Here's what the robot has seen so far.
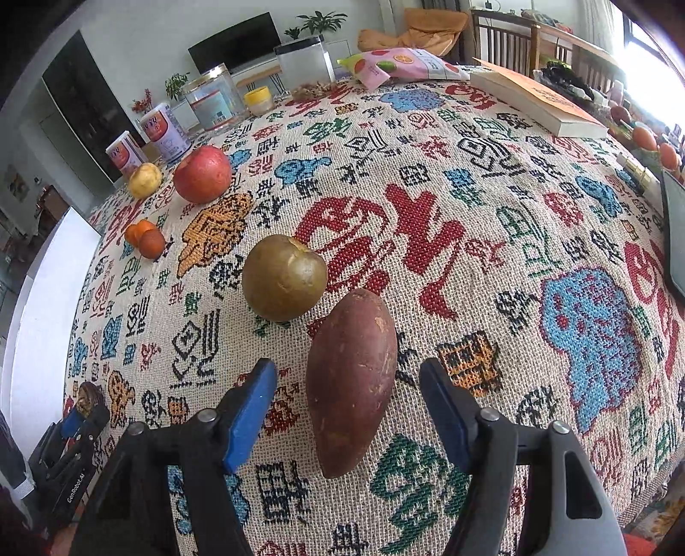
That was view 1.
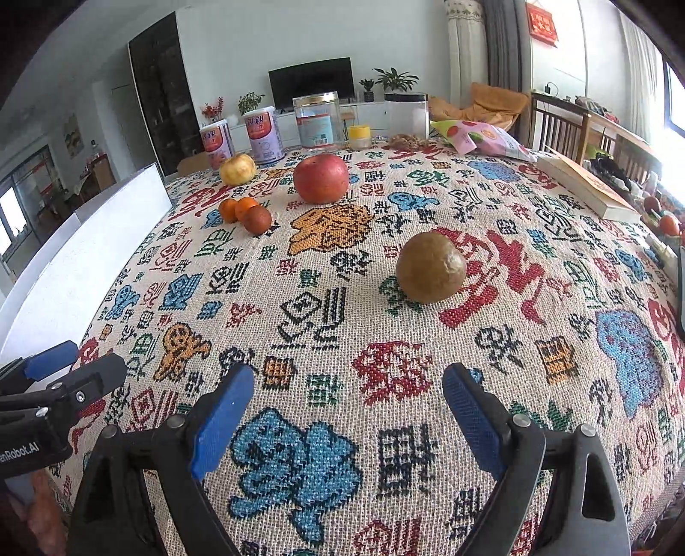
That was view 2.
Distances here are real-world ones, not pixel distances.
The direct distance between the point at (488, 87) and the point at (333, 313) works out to 99.5 inches.
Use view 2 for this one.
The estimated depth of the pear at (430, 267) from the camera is 6.1 inches.
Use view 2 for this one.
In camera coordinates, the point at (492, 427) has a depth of 2.5 inches.
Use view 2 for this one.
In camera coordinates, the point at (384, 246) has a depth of 9.1 inches.
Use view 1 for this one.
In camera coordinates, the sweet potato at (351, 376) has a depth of 3.9 inches.
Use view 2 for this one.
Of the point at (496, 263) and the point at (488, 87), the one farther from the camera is the point at (488, 87).
